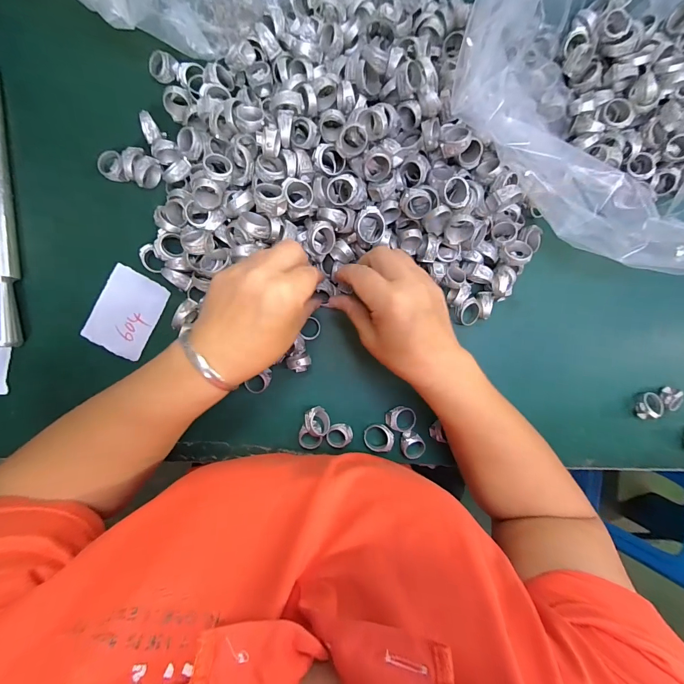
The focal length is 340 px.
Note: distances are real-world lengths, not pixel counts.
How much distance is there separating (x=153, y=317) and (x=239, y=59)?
0.787 ft

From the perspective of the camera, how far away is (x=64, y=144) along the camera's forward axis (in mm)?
317

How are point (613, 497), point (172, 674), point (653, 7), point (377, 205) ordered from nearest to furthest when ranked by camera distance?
point (172, 674)
point (377, 205)
point (653, 7)
point (613, 497)

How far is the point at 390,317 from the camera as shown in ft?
0.838

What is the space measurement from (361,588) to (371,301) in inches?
7.29

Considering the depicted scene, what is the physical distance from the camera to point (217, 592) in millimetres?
177

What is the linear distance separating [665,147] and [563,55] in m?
0.134

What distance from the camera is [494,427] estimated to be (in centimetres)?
27.8

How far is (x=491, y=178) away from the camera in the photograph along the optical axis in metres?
0.307

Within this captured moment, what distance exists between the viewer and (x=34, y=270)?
31.9 centimetres

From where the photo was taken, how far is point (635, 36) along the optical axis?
319 mm

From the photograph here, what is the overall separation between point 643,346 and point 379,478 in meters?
0.333

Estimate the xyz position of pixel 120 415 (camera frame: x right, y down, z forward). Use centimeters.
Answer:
(-16.2, 5.4, 25.2)

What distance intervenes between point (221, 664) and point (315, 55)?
40.3 centimetres

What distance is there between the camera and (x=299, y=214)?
0.298 metres

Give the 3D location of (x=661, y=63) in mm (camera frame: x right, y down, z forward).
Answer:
(298, -260, 321)

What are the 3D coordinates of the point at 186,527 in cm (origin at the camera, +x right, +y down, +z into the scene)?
(-9.2, 11.0, 20.4)

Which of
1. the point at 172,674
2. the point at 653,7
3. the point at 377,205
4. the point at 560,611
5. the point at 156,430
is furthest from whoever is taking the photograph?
the point at 653,7

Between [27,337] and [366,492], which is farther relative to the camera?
[27,337]

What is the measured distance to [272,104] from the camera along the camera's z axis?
27.9 centimetres

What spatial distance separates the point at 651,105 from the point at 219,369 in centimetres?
45.0

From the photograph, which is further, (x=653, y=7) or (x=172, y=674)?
(x=653, y=7)

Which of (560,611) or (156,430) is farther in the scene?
(156,430)
